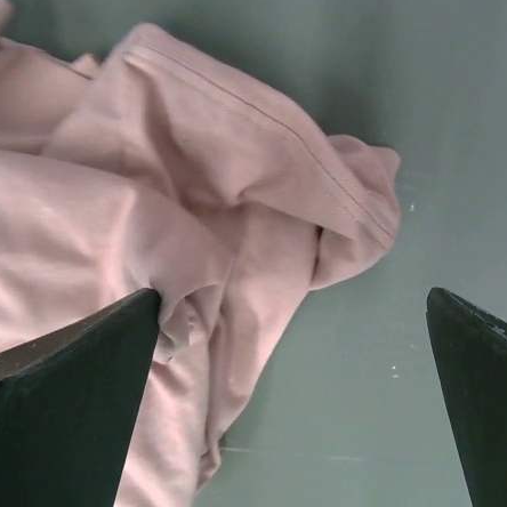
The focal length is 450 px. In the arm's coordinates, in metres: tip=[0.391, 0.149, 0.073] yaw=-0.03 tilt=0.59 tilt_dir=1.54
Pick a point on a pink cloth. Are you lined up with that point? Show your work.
Pink cloth: pixel (155, 169)
Going straight down, the gripper lands at: (293, 263)
Error right in the image ≈ -0.049 m
Error up in the image ≈ 0.039 m
Image right, in the arm's axes = (cos(yaw), sin(yaw)) = (cos(-0.03), sin(-0.03)) = (1.000, -0.030)
Image up, in the arm's axes = (-sin(yaw), cos(yaw)) = (0.030, 1.000)
Move = error right × image right + error up × image up = -0.049 × (1.000, -0.030) + 0.039 × (0.030, 1.000) = (-0.048, 0.040) m
Target = tip + move = (0.391, 0.149) + (-0.048, 0.040) = (0.343, 0.189) m
Distance to move = √((-0.048)² + 0.040²) = 0.062 m
Lined up (within 0.02 m)? 0.062 ≥ 0.02, so no
